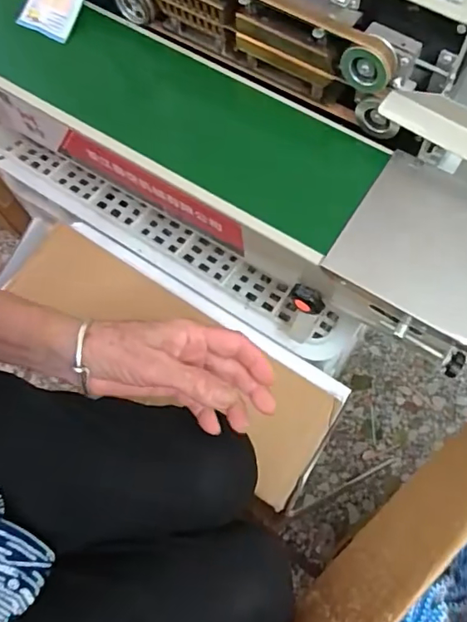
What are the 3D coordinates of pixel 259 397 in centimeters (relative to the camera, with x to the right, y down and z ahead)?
(2.2, 6.6, 40.1)

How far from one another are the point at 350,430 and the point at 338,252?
0.46m

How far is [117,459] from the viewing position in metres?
0.47

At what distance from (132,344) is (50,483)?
0.17 metres

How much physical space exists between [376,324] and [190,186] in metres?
0.22

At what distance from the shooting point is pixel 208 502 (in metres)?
0.45

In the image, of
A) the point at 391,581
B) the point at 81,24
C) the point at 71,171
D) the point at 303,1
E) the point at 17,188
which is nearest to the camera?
the point at 391,581

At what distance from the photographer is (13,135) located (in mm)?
721

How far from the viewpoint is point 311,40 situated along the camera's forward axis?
0.47 metres

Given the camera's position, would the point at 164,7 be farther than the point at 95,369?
Yes

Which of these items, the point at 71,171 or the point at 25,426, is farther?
the point at 71,171

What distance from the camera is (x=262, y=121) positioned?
23.92 inches

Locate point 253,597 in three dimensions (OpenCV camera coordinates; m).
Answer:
(0.017, 0.217, 0.407)

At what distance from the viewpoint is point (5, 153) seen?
0.70m

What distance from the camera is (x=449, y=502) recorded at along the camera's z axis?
416 millimetres

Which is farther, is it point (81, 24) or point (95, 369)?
point (81, 24)

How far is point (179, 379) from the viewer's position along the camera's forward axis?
0.35 meters

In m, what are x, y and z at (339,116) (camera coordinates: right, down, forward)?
(0.113, -0.207, 0.520)

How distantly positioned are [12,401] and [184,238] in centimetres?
27.4

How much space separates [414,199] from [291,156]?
0.20 metres

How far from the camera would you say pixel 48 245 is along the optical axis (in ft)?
3.55

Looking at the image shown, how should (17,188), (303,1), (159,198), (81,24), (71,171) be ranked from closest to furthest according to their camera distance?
(303,1)
(159,198)
(81,24)
(71,171)
(17,188)

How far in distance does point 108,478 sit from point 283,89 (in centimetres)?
42.4
